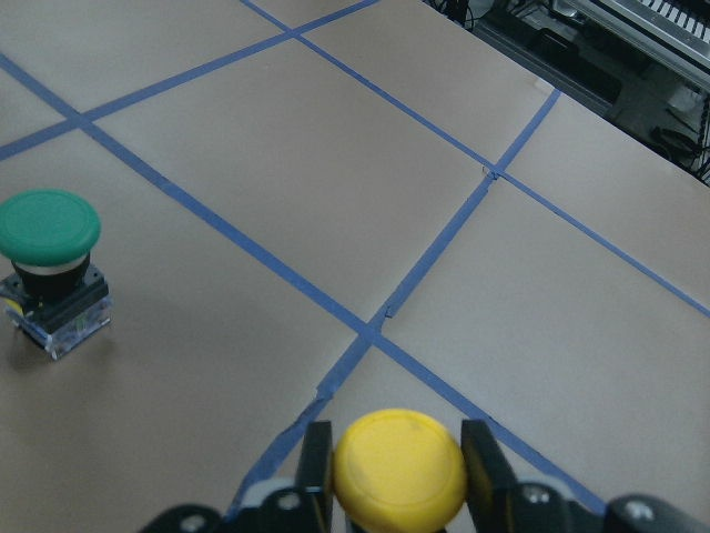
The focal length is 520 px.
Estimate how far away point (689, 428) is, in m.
0.350
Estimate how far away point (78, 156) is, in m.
0.319
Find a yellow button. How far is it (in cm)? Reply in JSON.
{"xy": [397, 461], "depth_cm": 13.8}
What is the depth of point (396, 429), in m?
0.148
